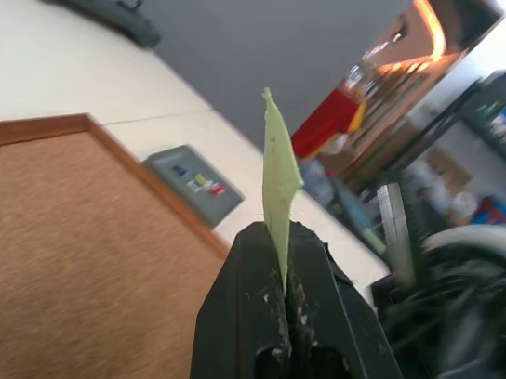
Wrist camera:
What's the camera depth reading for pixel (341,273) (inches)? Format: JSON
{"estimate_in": 2.8}

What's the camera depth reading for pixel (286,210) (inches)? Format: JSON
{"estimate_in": 2.9}

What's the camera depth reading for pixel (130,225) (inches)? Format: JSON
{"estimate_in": 9.3}

